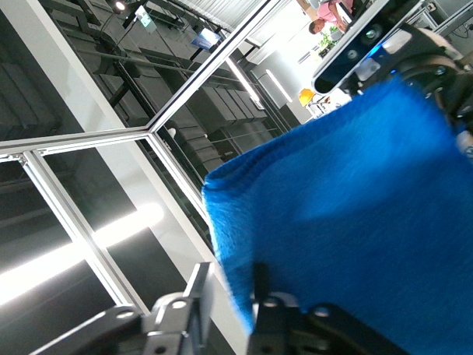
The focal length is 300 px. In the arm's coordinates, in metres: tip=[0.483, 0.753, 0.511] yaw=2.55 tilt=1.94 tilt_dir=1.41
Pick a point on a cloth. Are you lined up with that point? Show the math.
Cloth: pixel (366, 212)
Where the gripper would land if lowered straight down: (328, 224)
Offset right in the image ≈ 0.006 m
Offset up in the image ≈ 0.000 m
Image right, in the arm's axes = (cos(yaw), sin(yaw)) = (cos(2.55), sin(2.55)) = (-0.830, 0.558)
Image up, in the arm's axes = (-sin(yaw), cos(yaw)) = (-0.558, -0.830)
Move = offset right · image right + offset up · image up = 0.006 · (-0.830, 0.558) + 0.000 · (-0.558, -0.830) = (-0.005, 0.003) m
Target = tip + move = (0.483, 0.753) + (-0.005, 0.003) = (0.478, 0.756) m
Distance to move = √((-0.005)² + 0.003²) = 0.006 m
Lined up (within 0.02 m)? 0.006 < 0.02, so yes
